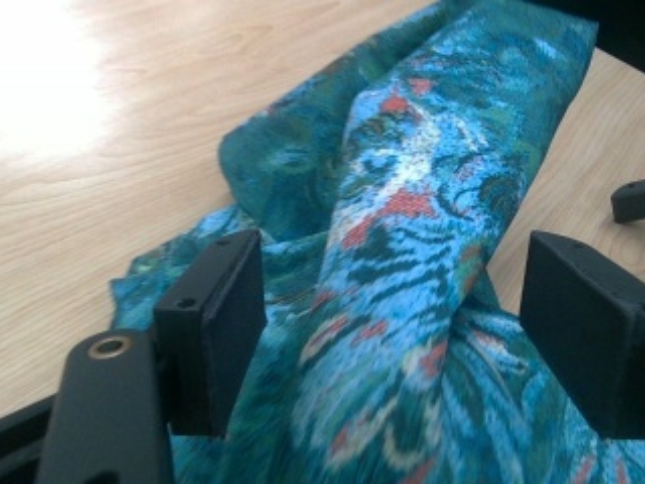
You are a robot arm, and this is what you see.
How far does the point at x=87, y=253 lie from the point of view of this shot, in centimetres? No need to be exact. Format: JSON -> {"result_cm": 20}
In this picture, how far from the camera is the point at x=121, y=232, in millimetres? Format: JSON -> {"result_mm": 203}
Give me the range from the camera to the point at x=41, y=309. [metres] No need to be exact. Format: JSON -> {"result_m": 0.18}
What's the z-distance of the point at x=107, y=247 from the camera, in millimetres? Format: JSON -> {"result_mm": 198}
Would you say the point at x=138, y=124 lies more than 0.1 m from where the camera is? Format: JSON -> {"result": true}
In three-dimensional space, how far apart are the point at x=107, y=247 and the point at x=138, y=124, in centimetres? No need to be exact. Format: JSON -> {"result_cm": 8}
